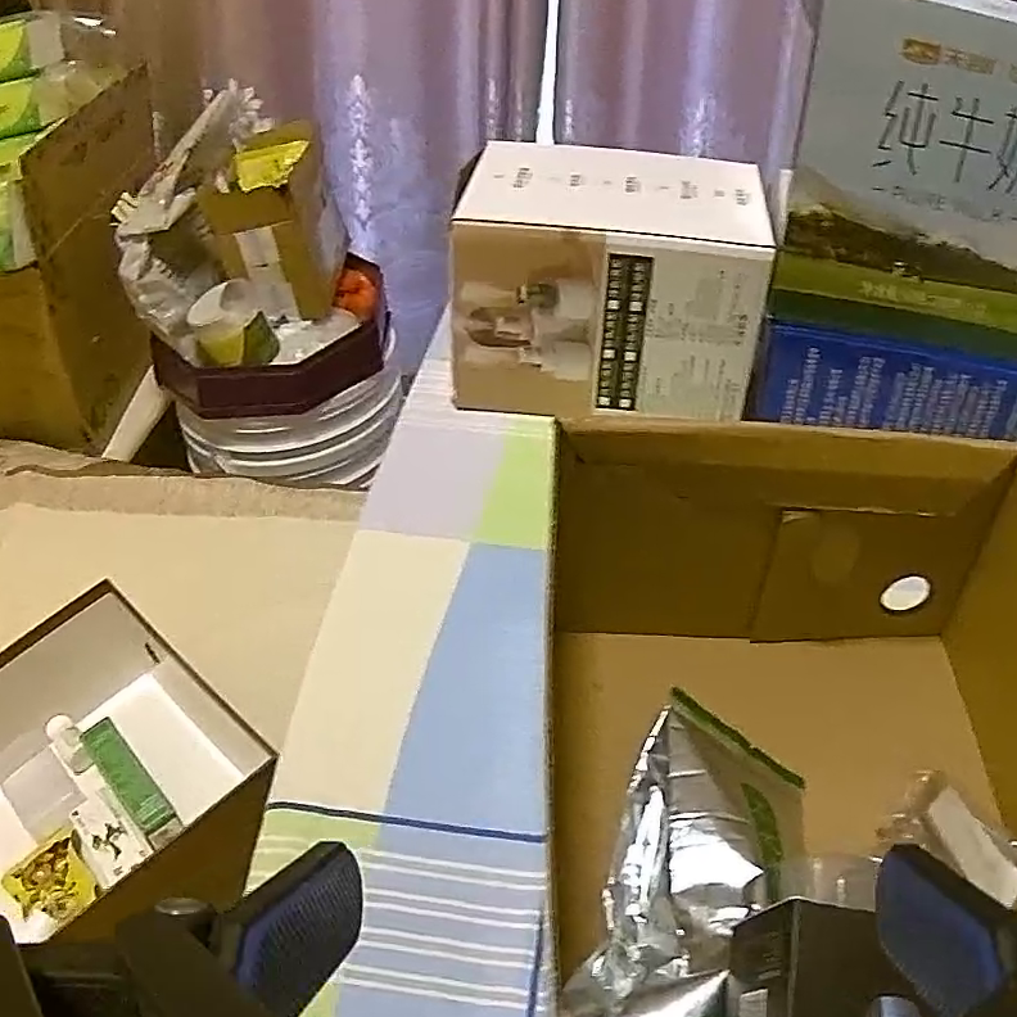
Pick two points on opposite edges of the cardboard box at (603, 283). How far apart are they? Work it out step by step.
Physical span ≈ 17.6 cm
Edge pixels: (452, 273), (764, 294)
Span in the image = √((764 - 452)² + (294 - 273)²) = 313 px
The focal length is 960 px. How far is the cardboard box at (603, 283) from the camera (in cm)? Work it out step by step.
Distance = focal length × physical span / span in the image = 960 × 17.6 / 313 = 54.0 cm
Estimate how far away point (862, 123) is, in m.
0.421
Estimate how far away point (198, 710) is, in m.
0.670
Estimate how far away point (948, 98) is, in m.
0.404
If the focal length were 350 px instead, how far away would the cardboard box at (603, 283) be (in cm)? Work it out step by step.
Distance = focal length × physical span / span in the image = 350 × 17.6 / 313 = 19.7 cm
